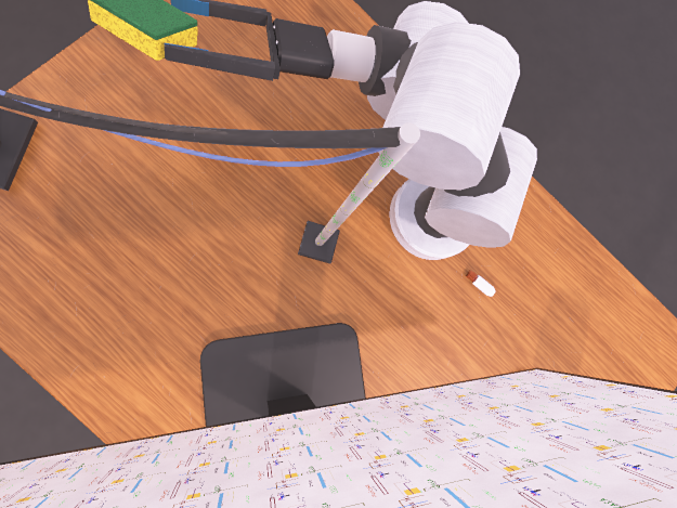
Which sits further from the lens, the sponge at <143, 21> or the monitor at <375, 443>?

the sponge

Compute the depth of the plug at <481, 283> in camera coordinates.

26.5 inches

How much distance separates the camera from the surface at <258, 144>?

12.9 inches

which one is more distant the surface at <409, 33> or the surface at <15, 503>

the surface at <409, 33>

